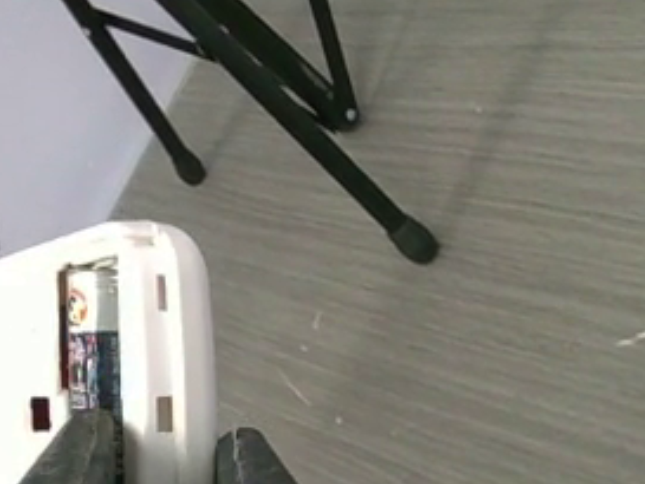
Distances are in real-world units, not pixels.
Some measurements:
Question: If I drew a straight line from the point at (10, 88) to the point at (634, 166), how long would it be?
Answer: 477 millimeters

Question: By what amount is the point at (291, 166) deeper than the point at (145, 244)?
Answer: 520 millimeters

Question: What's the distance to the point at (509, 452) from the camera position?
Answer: 469 millimeters

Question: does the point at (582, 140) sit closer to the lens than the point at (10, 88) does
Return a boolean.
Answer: true

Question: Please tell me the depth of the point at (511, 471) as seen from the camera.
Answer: 463 millimeters

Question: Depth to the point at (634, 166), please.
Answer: 505 millimeters

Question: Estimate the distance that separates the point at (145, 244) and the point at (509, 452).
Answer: 359 millimeters

